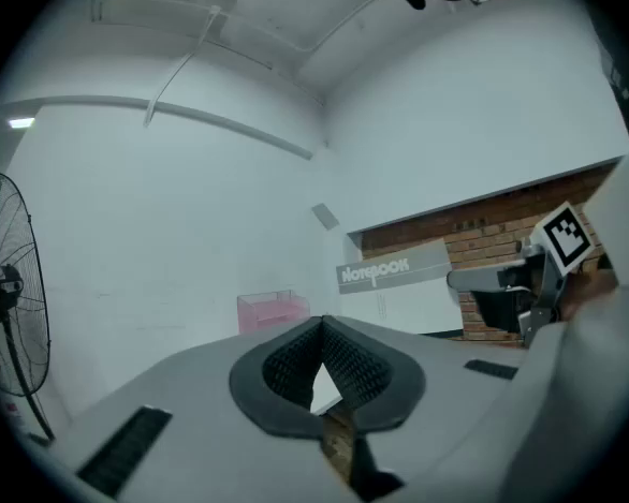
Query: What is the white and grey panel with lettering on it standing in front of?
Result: A brick wall
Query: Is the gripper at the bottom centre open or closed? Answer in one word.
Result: Closed
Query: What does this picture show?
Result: A fisheye view past black gripper fingers to a pale table with a pink see-through organizer and a white and grey panel reading "NOTEBOOK", with a fan on the left and another gripper device on the right.
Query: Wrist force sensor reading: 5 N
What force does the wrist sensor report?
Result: The wrist sensor reports a force of 5 N.
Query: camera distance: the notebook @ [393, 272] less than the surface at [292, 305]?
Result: Yes.
